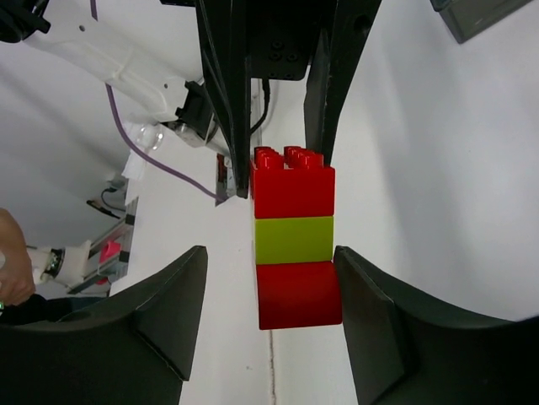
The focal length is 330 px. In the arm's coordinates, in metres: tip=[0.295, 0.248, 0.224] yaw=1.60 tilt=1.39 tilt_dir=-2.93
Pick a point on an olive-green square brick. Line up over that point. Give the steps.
Olive-green square brick: at (283, 240)
Going straight down, the gripper lands at: (450, 312)
Error right in the image ≈ 0.018 m, ignoring height (the point only appears left of the landing spot because of the viewpoint)
Error up in the image ≈ -0.001 m
Image right, in the arm's axes = (cos(yaw), sin(yaw)) = (cos(1.60), sin(1.60)) = (-0.029, 1.000)
Image up, in the arm's axes = (-sin(yaw), cos(yaw)) = (-1.000, -0.029)
Move = error right · image right + error up · image up = 0.018 · (-0.029, 1.000) + (-0.001) · (-1.000, -0.029) = (0.000, 0.018) m
Target = tip + move = (0.295, 0.248) + (0.000, 0.018) = (0.295, 0.266) m
Distance to move = √(0.000² + 0.018²) = 0.018 m
Lined up before moving (within 0.02 m)? 0.018 < 0.02, so yes
